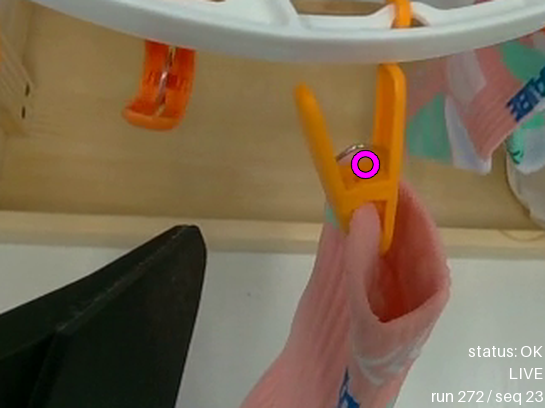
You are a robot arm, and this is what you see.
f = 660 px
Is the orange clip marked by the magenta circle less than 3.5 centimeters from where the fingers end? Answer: Yep.
